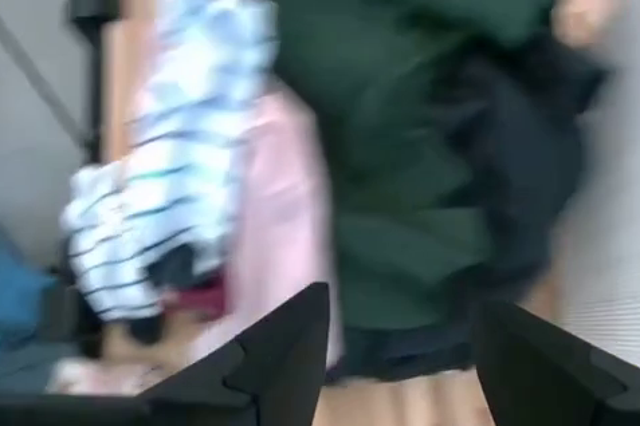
Moving straight along its axis, the tool tip reaches the level of the green cloth near x=391, y=160 after 13.7 centimetres.
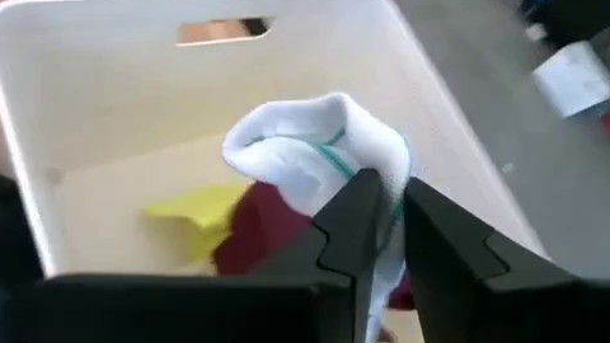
Moving straight along its axis, the tool tip reaches the level of the white sock near x=317, y=160 after 1.3 centimetres.
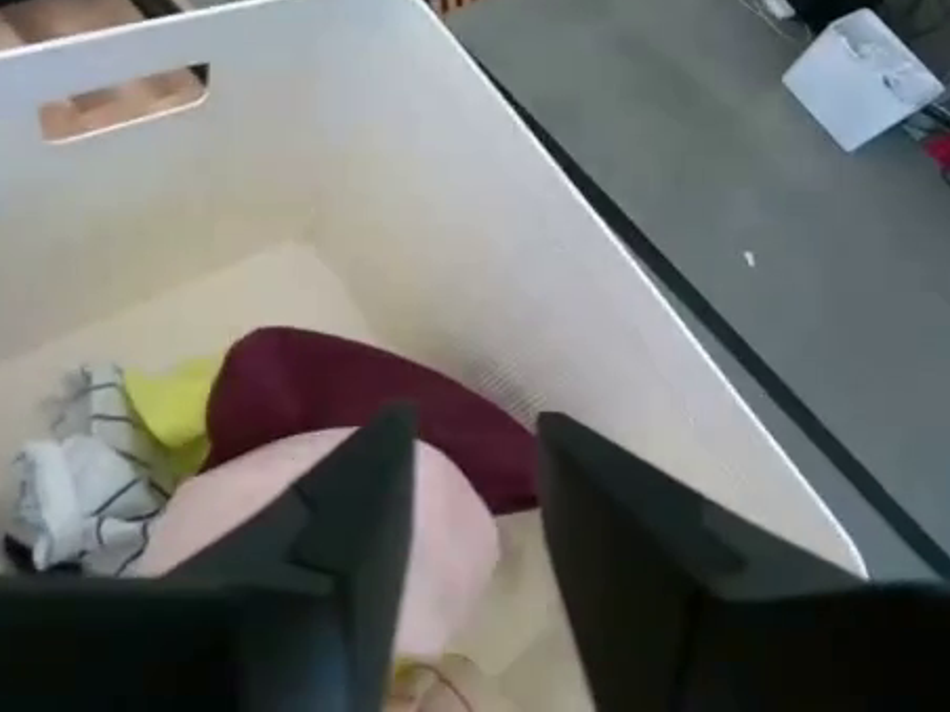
Moving straight along its axis, the tool tip reaches the level of the maroon garment near x=349, y=385 after 20.1 centimetres.
